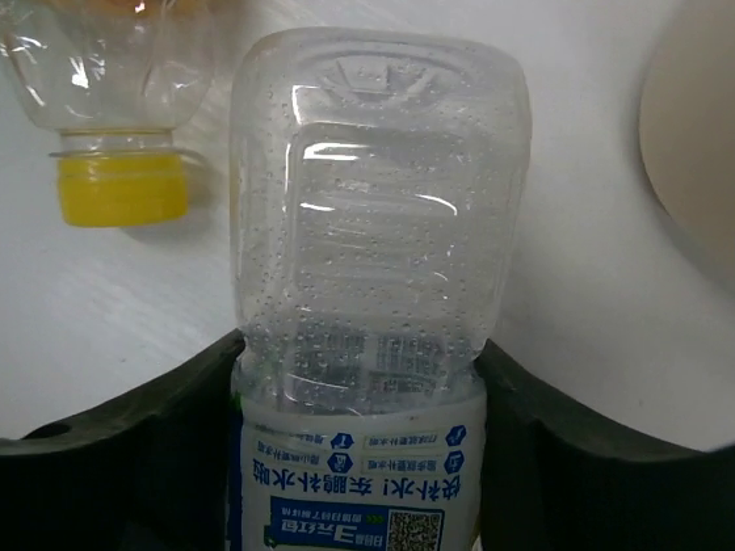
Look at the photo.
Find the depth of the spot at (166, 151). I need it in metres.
around 0.143 metres
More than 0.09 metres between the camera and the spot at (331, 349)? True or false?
true
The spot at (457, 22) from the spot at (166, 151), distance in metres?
around 0.093 metres
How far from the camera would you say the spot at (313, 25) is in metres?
around 0.154 metres
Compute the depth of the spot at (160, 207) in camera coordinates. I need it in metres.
around 0.140 metres
